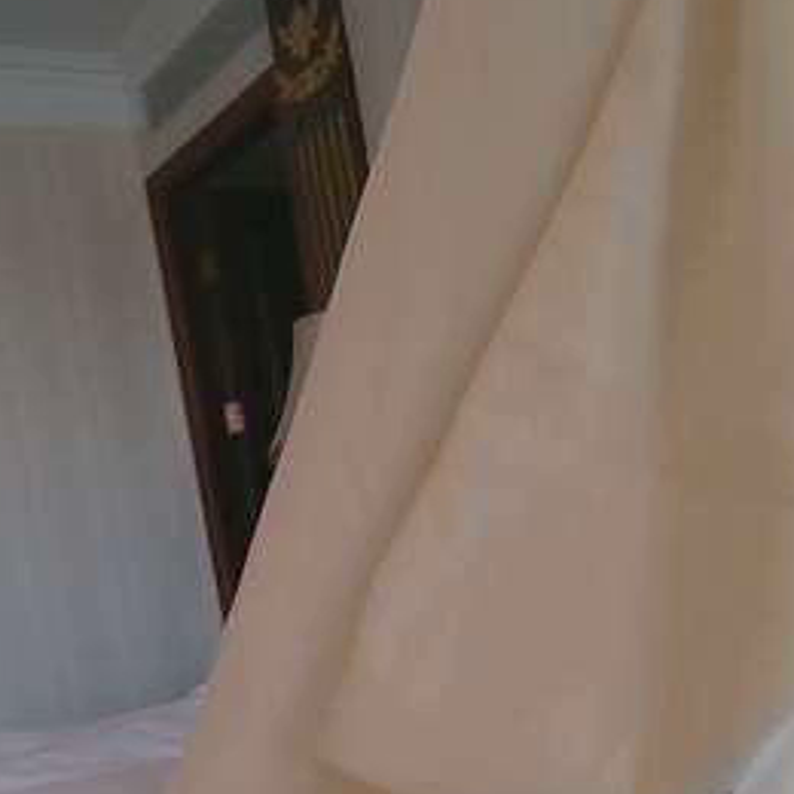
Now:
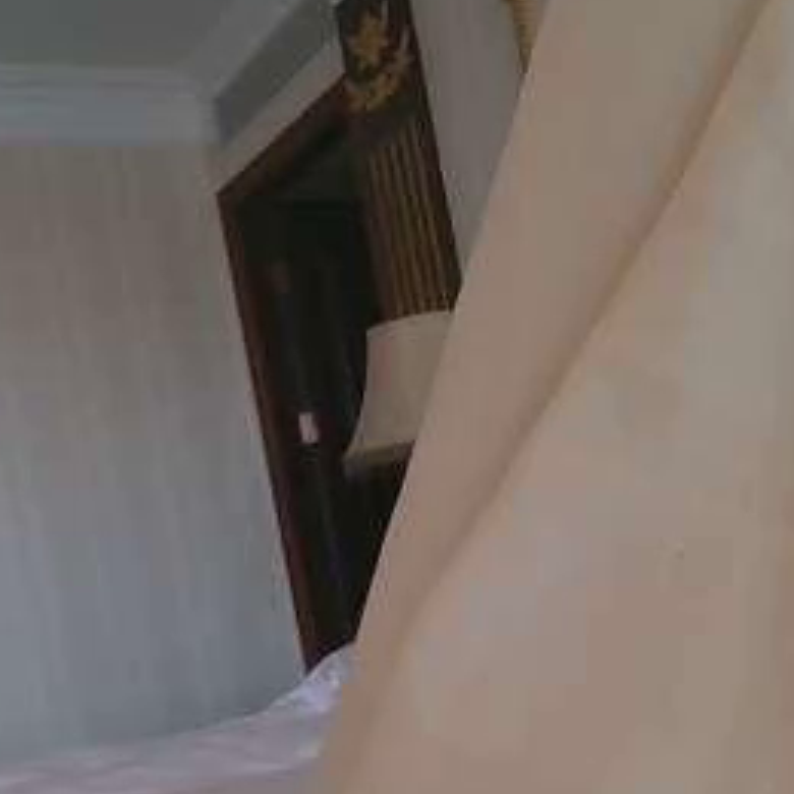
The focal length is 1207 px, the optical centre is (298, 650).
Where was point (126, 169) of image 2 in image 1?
[53, 152]
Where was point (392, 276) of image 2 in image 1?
[319, 267]
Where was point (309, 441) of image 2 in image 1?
[235, 431]
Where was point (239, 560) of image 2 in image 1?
[164, 548]
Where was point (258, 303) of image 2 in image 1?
[185, 292]
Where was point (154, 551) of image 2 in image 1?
[78, 538]
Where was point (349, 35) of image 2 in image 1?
[279, 25]
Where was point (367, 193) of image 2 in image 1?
[295, 185]
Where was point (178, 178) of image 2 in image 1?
[106, 163]
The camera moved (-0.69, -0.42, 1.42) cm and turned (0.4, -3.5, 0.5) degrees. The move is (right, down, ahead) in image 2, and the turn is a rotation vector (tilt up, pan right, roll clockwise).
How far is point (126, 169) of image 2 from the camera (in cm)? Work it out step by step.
Same point in image 1: (53, 152)
Lens distortion: small
With the camera's turn undone = (53, 152) rotated by (-0.4, 3.5, -0.5) degrees = (125, 169)
Parallax in x = 125 - 126 = -1 px, too small to triangulate
Depth by eye ≈ 386.8 cm
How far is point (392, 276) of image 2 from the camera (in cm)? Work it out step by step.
Same point in image 1: (319, 267)
Lens distortion: small
With the camera's turn undone = (319, 267) rotated by (-0.4, 3.5, -0.5) degrees = (389, 275)
Parallax in x = 389 - 392 = -3 px, too small to triangulate
Depth by eye ≈ 317.6 cm
